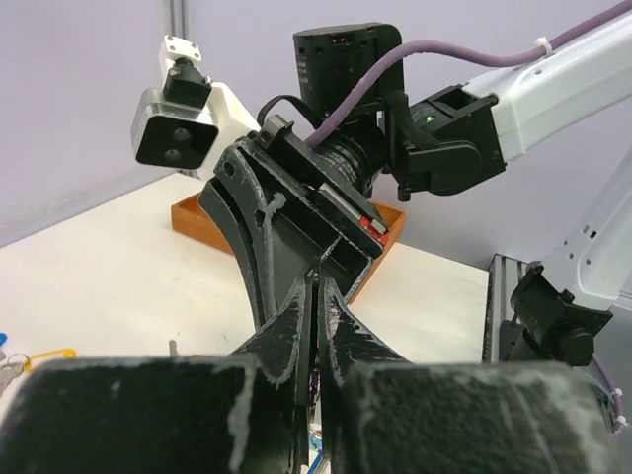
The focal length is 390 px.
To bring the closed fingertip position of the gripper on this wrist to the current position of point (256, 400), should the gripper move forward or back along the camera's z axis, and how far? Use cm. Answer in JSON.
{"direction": "back", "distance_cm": 11.3}

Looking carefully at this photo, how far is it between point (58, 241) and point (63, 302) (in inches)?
6.21

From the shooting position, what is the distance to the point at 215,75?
0.815 metres

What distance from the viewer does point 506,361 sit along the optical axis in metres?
0.493

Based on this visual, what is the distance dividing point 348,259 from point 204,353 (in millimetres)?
319

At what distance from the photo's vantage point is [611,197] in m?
0.362

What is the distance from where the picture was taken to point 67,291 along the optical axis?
1.693ft

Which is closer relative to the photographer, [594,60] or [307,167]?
[307,167]

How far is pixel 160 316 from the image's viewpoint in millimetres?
501

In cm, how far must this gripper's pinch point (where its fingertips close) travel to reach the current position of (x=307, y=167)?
8.7

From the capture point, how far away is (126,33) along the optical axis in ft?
2.292

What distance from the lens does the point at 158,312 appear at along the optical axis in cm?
50.7

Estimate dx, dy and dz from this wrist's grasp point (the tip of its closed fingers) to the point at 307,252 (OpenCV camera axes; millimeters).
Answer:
(-5, -11, 61)

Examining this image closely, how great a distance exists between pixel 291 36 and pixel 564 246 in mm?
594

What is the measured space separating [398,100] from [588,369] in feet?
1.581

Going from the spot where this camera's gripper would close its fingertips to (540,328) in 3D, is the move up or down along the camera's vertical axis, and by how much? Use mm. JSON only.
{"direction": "down", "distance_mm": 79}

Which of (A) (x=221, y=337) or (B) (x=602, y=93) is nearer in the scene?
(B) (x=602, y=93)

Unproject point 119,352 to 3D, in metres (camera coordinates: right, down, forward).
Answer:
(-0.235, 0.135, 0.445)

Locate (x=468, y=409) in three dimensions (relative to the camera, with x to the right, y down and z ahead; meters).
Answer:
(0.012, 0.014, 0.031)

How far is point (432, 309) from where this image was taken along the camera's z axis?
58.6 centimetres

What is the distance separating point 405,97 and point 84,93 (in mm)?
633

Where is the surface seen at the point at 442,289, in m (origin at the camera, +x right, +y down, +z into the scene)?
(0.199, 0.088, 0.633)

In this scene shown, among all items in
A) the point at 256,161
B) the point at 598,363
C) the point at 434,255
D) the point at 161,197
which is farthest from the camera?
the point at 161,197

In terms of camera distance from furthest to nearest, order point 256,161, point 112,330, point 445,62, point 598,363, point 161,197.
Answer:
point 161,197 > point 445,62 > point 598,363 > point 112,330 > point 256,161

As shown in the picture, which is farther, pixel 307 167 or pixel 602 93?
pixel 602 93

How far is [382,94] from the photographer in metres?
0.256

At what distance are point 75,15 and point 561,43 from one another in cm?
68.7
